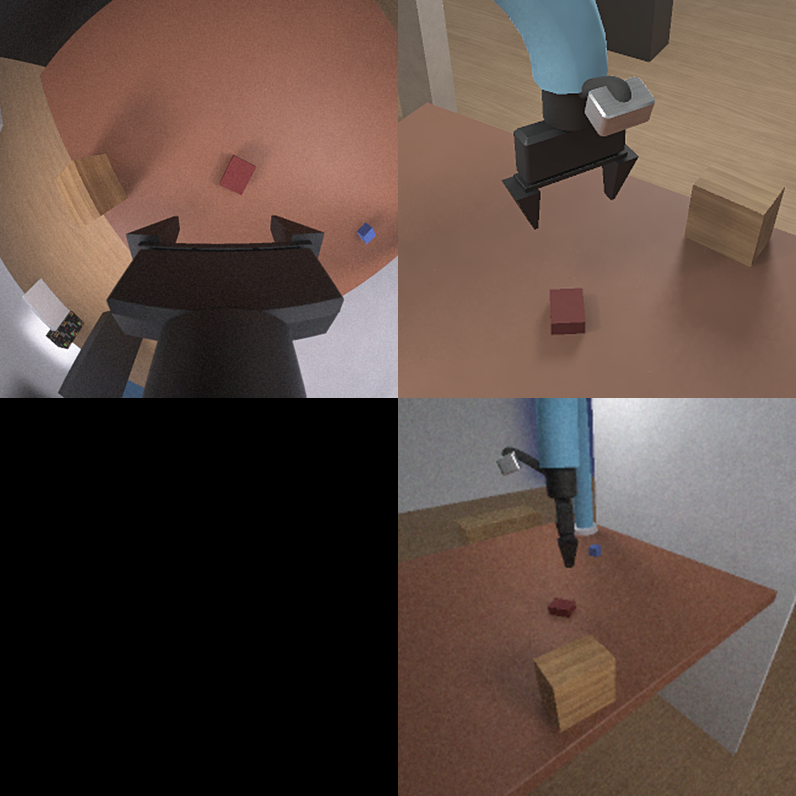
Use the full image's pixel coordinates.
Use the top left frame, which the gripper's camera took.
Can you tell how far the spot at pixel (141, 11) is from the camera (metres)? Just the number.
0.199
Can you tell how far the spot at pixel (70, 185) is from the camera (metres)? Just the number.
0.223
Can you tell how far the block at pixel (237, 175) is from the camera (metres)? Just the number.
0.250
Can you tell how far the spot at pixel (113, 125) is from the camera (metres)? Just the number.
0.271
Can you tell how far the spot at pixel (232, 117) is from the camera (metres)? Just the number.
0.244
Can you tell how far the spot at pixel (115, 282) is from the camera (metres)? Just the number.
1.446
